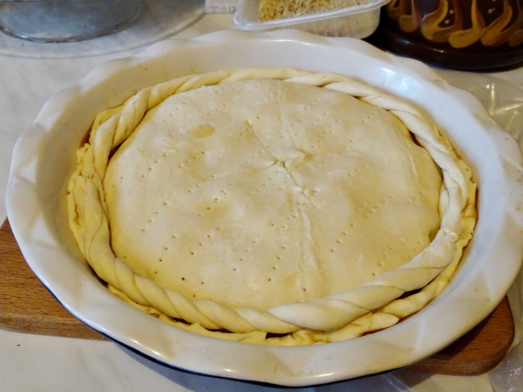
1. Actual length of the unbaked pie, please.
25.2 centimetres
